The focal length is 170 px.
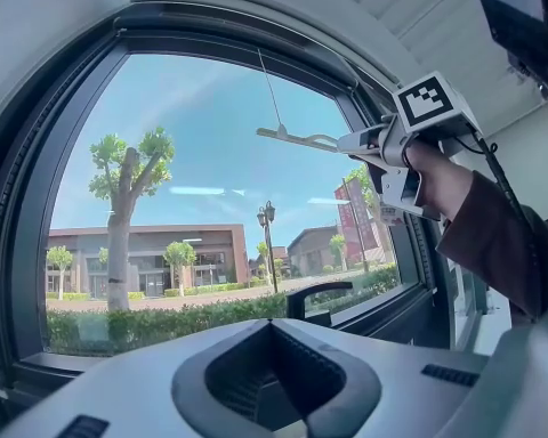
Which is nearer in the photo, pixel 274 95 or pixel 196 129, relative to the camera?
pixel 196 129

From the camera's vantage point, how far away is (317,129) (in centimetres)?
52.4

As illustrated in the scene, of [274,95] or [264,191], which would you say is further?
[274,95]

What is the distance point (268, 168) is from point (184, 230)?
0.752ft

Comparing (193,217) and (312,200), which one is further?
(312,200)

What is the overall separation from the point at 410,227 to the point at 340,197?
0.219 m

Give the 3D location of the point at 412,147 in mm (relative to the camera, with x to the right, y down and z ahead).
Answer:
(156, -84, 161)

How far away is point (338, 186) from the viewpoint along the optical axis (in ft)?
1.533

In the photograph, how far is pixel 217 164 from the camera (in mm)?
343

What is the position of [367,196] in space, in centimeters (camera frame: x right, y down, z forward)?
(28.8, -7.3, 50.3)

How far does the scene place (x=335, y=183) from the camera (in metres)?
0.466

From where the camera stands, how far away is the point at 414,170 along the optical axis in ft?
0.548

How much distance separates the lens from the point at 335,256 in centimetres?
38.3

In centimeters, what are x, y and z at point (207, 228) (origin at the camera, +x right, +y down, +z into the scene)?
(-11.8, 1.6, 29.2)

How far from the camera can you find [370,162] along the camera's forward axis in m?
0.241

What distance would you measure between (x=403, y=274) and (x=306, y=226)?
1.093ft

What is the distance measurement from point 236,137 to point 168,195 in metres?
0.209

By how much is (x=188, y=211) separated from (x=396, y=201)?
0.317m

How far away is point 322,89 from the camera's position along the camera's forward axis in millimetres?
599

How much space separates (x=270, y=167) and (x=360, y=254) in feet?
1.036

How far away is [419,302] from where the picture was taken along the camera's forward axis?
301 mm
